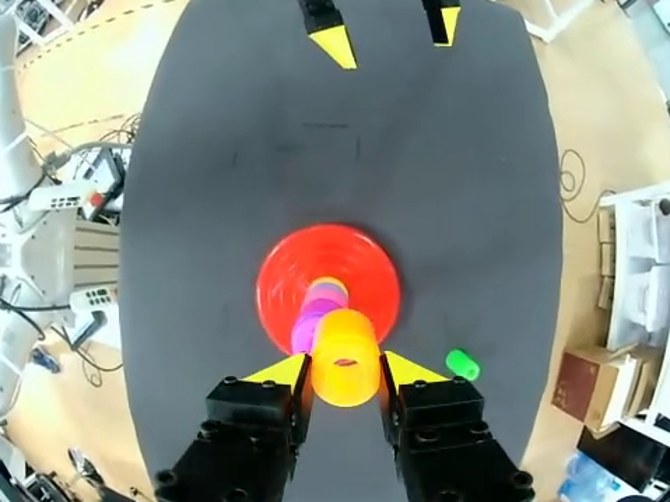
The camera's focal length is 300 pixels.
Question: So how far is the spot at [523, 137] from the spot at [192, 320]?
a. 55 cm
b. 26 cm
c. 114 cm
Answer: a

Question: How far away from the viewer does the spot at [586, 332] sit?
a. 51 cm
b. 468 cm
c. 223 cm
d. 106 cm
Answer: d

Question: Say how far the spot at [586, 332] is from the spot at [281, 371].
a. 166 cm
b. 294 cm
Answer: a

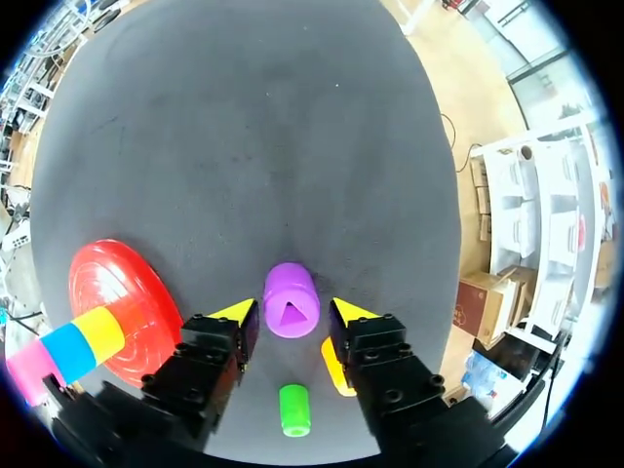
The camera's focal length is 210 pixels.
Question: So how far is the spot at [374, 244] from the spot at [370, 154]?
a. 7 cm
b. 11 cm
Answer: a

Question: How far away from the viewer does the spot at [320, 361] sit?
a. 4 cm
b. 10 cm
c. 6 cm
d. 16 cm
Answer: d

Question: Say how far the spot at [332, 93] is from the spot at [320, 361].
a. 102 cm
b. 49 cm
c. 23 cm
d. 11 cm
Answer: c

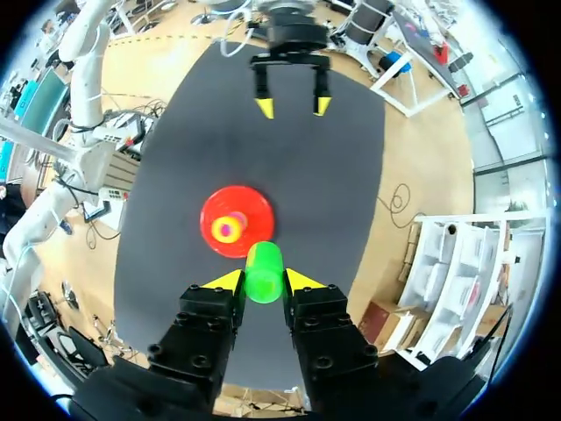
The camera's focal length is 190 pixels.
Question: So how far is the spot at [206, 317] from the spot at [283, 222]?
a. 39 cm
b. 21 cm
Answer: a

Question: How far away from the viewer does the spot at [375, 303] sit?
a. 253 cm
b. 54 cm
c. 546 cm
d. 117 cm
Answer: d

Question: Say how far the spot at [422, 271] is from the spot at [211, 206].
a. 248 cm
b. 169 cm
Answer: b

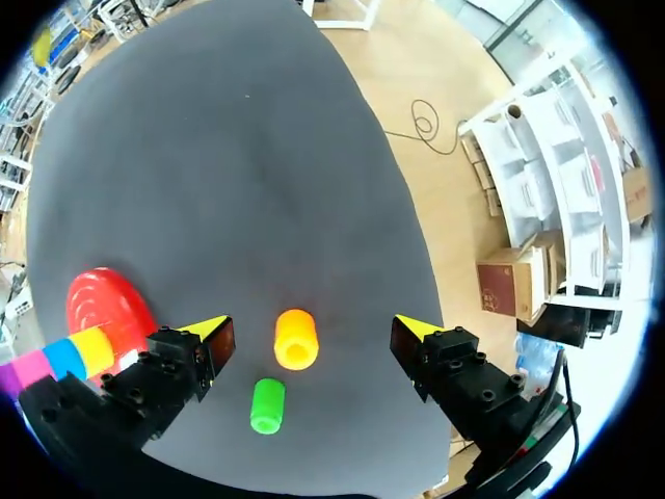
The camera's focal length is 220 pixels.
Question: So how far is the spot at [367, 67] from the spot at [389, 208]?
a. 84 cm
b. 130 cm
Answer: b

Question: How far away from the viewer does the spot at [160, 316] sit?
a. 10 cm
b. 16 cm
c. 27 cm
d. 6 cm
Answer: b

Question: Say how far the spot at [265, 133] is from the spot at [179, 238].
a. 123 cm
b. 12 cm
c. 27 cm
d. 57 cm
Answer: b

